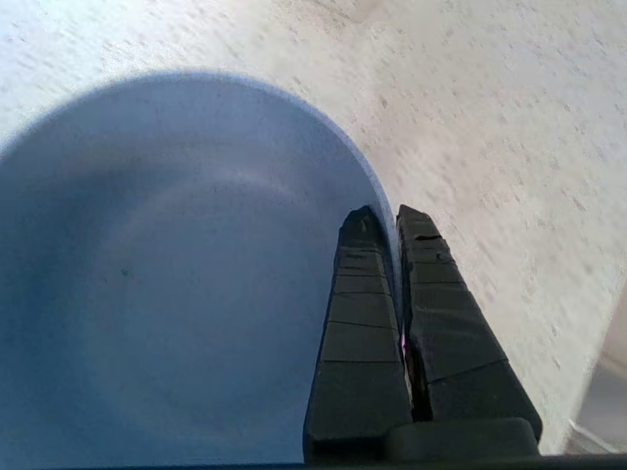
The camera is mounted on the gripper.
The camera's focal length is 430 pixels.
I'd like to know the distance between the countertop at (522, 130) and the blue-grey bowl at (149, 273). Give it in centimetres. Approx. 18.5cm
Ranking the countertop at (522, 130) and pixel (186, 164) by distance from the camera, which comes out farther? The countertop at (522, 130)
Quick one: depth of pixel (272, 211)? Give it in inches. Approx. 6.4in
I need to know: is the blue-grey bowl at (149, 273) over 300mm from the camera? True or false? False
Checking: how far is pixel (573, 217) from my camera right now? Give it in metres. Approx. 0.190m
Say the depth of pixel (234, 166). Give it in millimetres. Approx. 164mm
